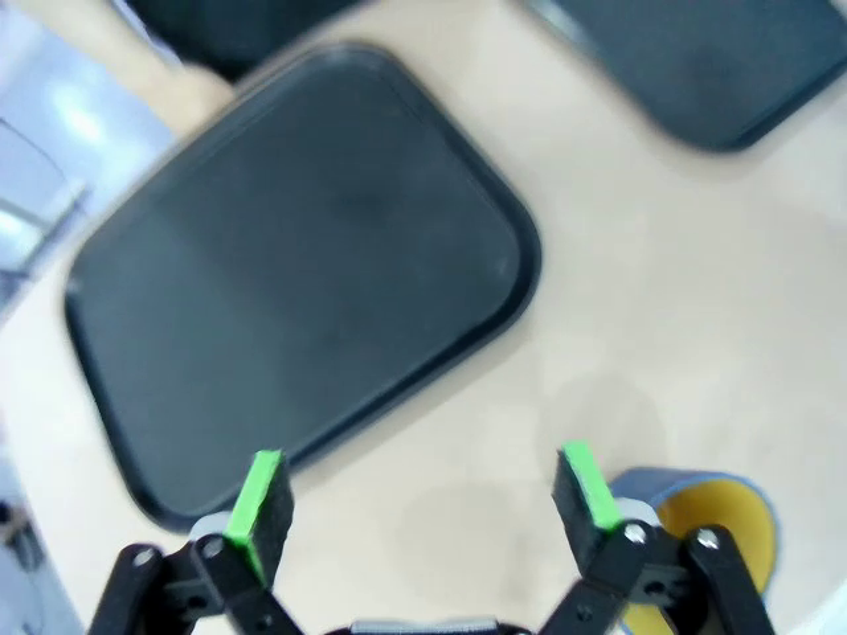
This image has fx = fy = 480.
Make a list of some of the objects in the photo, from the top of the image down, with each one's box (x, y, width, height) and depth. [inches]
- black tray: [521, 0, 326, 151]; 11.7 in
- black tray: [66, 45, 474, 483]; 12.3 in

